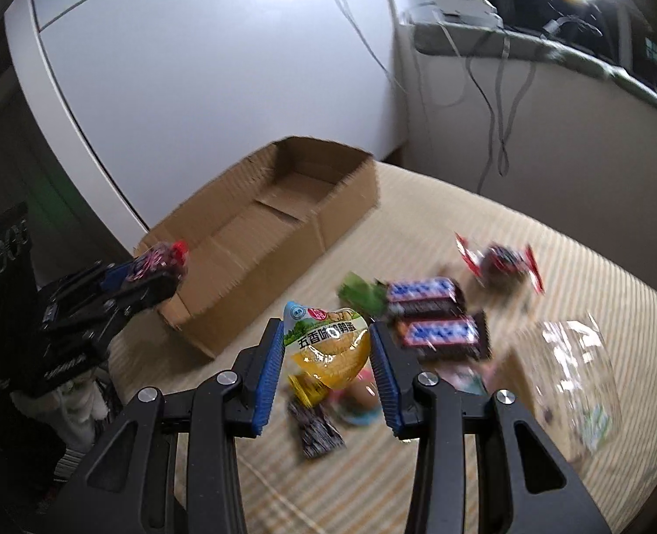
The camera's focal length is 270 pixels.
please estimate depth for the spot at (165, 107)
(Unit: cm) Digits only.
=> 24.3
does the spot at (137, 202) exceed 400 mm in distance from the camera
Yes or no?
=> no
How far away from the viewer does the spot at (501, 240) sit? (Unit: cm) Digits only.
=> 23.6
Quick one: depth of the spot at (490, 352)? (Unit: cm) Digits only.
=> 16.8
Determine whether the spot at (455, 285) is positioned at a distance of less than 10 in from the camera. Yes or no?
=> yes
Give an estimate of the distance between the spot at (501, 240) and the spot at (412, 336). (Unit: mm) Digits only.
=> 149
